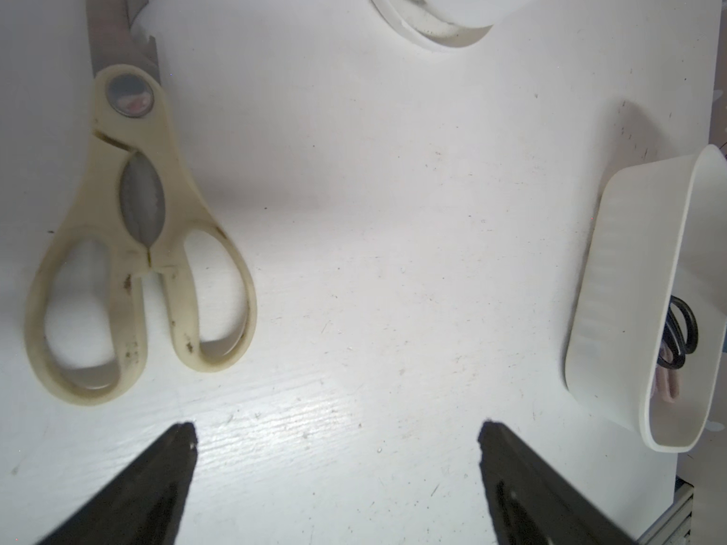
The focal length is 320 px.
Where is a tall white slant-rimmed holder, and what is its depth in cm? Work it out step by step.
Position in the image: (669, 220)
Opposite edges: (628, 428), (683, 156)
Apparent span = √((683 − 628)² + (428 − 156)²) = 278 px
Real span ≈ 21.5 cm
Depth = focal length × real span ÷ apparent span = 320 × 21.5 ÷ 278 = 24.7 cm
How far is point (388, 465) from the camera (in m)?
0.21
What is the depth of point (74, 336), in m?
0.13
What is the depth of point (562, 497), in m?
0.07
